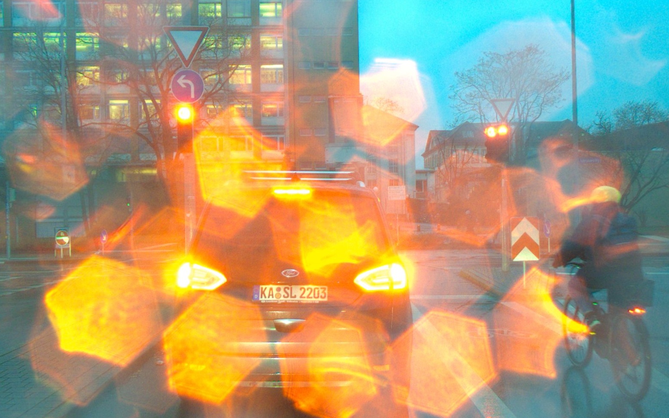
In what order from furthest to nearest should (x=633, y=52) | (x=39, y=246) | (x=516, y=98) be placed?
1. (x=39, y=246)
2. (x=516, y=98)
3. (x=633, y=52)

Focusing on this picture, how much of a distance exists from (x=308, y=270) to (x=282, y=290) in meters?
0.22

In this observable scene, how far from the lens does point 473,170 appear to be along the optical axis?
12.5 meters

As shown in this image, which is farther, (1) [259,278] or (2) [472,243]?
(2) [472,243]

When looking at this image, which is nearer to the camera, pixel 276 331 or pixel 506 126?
pixel 276 331

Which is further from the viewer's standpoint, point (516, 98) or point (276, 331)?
point (516, 98)

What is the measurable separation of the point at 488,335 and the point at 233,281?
8519 mm

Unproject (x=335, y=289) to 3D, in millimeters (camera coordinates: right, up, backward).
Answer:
(4, -520, -4697)

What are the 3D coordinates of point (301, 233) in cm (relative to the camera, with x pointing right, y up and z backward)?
(-23, -16, -479)

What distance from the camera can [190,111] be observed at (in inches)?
496

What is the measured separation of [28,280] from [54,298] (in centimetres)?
121

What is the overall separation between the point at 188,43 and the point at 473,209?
5908 mm

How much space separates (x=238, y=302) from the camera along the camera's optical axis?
4.73 meters

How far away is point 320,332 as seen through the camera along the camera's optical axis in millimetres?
4643

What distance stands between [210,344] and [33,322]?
84.8 ft

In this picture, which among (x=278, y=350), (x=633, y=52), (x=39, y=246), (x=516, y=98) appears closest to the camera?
(x=278, y=350)

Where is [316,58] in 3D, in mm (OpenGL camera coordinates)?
(-341, 2665, -12879)

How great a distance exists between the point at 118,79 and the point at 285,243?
339 inches

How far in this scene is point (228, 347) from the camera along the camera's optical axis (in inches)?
182

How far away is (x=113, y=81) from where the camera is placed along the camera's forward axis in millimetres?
12244

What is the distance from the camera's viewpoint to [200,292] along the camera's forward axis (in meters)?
4.68

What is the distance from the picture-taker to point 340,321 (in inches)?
184

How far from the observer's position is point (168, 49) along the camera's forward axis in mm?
12480
